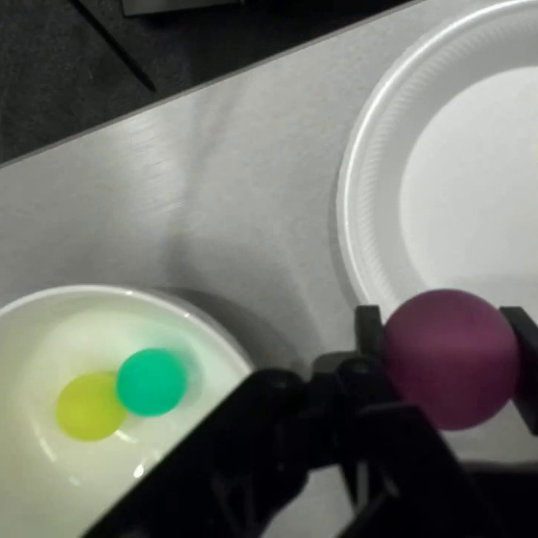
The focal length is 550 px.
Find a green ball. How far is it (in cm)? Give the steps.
Pixel: (152, 374)
Endpoints: (126, 407), (176, 357)
Size in pixels = √((176 − 126)² + (407 − 357)²) = 71 px
Actual size ≈ 3.9 cm
Distance from the camera = focal length × actual size / size in pixels = 550 × 3.9 / 71 = 30.2 cm
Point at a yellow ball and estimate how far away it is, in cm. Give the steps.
Pixel: (89, 412)
Endpoints: (79, 376), (98, 439)
Size in pixels = √((98 − 79)² + (439 − 376)²) = 66 px
Actual size ≈ 3.8 cm
Distance from the camera = focal length × actual size / size in pixels = 550 × 3.8 / 66 = 31.7 cm
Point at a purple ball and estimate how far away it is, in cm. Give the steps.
Pixel: (450, 348)
Endpoints: (414, 297), (491, 416)
Size in pixels = √((491 − 414)² + (416 − 297)²) = 142 px
Actual size ≈ 3.8 cm
Distance from the camera = focal length × actual size / size in pixels = 550 × 3.8 / 142 = 14.7 cm
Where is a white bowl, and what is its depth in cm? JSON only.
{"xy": [36, 480], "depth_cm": 32.7}
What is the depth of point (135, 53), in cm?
104.7
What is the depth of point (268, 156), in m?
0.32
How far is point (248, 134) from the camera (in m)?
0.31
